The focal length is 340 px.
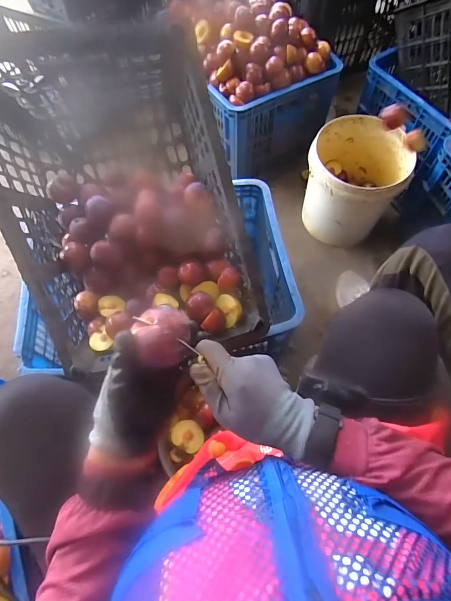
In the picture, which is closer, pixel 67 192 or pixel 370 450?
pixel 370 450

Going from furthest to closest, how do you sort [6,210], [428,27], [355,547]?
[428,27]
[6,210]
[355,547]

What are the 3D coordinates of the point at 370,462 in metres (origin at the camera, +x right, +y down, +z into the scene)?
(0.133, 0.148, 0.308)

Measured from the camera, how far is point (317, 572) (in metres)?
0.206

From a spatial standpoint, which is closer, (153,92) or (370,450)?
(370,450)

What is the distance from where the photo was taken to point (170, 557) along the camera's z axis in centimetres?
24.7

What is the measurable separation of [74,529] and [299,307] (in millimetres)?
476

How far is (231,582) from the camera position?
21.2 cm

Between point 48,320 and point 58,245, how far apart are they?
0.199 metres

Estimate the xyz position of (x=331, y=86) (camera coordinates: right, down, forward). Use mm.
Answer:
(305, -616, 969)

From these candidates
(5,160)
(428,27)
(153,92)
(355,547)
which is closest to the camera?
(355,547)

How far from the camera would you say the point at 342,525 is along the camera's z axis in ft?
0.796

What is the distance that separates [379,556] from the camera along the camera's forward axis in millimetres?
218

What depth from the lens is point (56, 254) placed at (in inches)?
25.14

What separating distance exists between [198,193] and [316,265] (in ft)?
1.708

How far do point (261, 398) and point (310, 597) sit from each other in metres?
0.154

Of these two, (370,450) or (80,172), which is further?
(80,172)

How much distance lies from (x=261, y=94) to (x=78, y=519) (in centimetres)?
97.1

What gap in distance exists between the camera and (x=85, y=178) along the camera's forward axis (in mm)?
729

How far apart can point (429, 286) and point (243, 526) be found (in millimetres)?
442

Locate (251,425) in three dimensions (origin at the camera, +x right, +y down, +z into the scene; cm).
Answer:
(2.5, 12.2, 32.9)

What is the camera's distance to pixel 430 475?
300mm

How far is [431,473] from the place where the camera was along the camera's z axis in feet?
0.992
